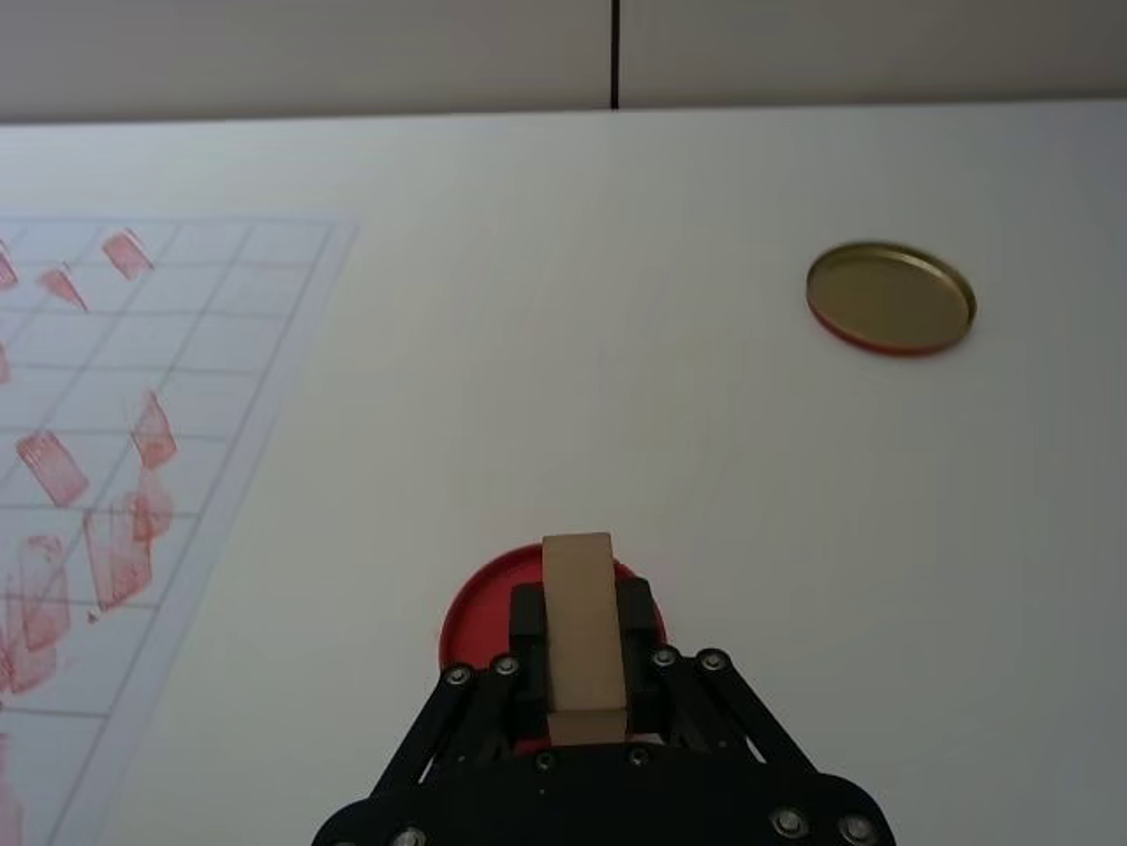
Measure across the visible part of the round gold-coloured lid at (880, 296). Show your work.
Real size ≈ 6.7 cm
Endpoints: (808, 278), (973, 319)
Size in the image = √((973 − 808)² + (319 − 278)²) = 170 px
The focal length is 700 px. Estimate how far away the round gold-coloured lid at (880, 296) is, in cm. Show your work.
Distance from the camera = focal length × real size / size in the image = 700 × 6.7 / 170 = 27.6 cm
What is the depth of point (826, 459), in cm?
24.7
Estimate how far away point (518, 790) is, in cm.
11.4
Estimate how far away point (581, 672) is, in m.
0.155
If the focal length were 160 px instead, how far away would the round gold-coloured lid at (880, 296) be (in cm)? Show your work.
Distance from the camera = focal length × real size / size in the image = 160 × 6.7 / 170 = 6.3 cm
